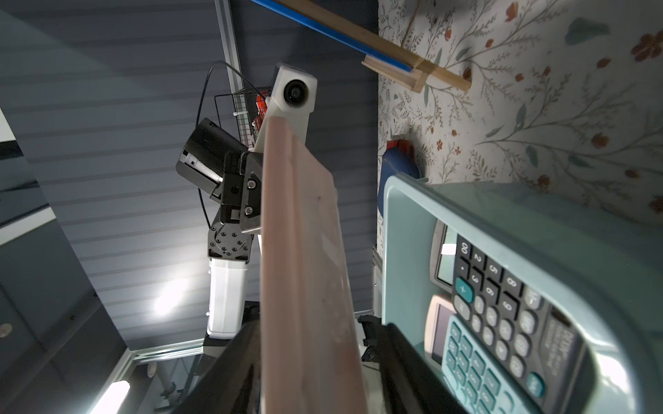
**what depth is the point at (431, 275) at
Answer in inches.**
Maybe 11.5 inches.

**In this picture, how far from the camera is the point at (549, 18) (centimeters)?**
Approximately 21.1 centimeters.

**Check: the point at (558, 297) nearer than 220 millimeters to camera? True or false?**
true

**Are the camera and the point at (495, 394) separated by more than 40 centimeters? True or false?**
false

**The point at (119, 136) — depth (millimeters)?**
Looks like 613 millimeters.

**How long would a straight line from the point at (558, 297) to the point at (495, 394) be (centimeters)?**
The distance is about 18.8 centimeters.

